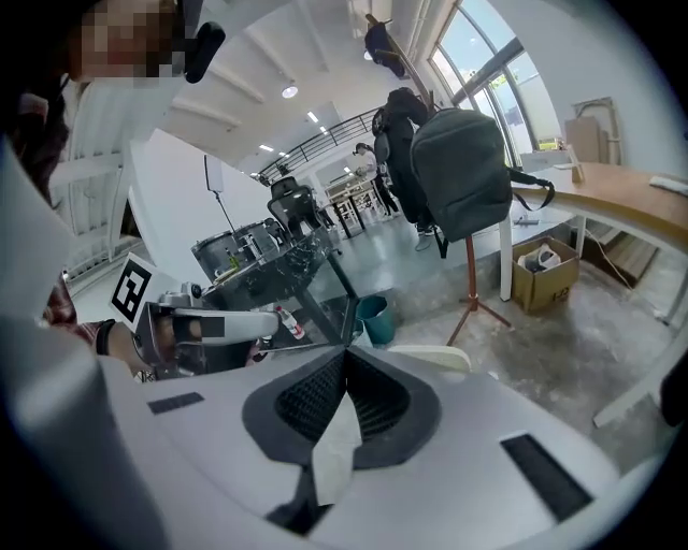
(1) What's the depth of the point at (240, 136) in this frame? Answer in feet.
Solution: ~14.0 feet.
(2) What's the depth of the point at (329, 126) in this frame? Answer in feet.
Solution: ~15.7 feet.
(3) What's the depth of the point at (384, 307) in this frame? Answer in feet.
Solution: ~3.5 feet.
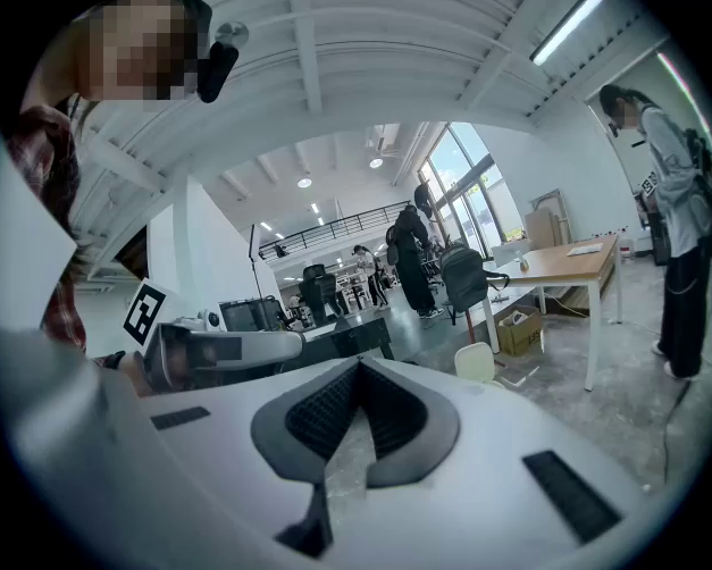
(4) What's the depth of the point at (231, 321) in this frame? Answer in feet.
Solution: ~5.5 feet.
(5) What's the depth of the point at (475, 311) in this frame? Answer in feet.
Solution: ~5.8 feet.
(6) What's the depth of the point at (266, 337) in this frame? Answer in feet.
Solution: ~0.4 feet.
